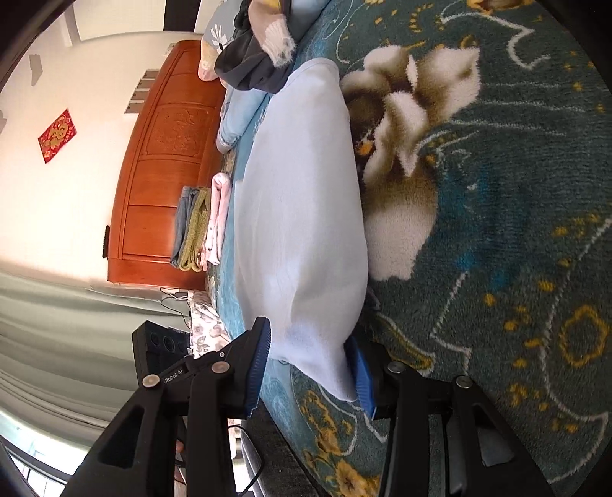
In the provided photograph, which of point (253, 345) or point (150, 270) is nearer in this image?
point (253, 345)

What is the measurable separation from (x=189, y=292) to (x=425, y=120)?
116.7 centimetres

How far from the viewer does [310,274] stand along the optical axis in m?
0.117

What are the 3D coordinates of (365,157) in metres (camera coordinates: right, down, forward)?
(0.035, -0.062, 0.124)

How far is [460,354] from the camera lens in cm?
6.7

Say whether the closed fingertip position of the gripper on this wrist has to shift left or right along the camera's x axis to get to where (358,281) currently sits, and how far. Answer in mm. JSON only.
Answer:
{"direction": "right", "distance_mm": 24}

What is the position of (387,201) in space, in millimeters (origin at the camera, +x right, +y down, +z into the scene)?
(40, -30, 108)

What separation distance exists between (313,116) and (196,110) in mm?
1401

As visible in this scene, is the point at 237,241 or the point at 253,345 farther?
the point at 237,241

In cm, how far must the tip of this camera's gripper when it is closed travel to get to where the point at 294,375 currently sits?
9.4

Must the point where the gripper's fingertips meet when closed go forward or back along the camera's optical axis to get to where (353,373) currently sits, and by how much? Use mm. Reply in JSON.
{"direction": "back", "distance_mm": 30}

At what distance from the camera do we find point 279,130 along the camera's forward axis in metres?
0.166

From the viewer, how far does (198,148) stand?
1.102 metres

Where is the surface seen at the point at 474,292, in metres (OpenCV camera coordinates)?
(0.058, 0.010, 0.066)

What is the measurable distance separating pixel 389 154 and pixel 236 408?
131 millimetres

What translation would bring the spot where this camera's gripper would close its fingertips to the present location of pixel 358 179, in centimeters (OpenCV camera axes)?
(3.0, -8.6, 0.0)

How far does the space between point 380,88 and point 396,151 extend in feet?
0.176

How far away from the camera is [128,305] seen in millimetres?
1077

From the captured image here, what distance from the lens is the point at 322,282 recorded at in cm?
11.5

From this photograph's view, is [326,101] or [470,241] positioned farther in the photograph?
[326,101]

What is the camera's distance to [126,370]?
1.052m

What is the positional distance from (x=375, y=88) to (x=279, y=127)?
0.085m

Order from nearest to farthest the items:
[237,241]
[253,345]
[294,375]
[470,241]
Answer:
[470,241] < [253,345] < [294,375] < [237,241]

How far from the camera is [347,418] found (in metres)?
0.123

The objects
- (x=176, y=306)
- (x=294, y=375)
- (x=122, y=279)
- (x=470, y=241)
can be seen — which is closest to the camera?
(x=470, y=241)

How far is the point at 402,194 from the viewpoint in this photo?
0.327ft
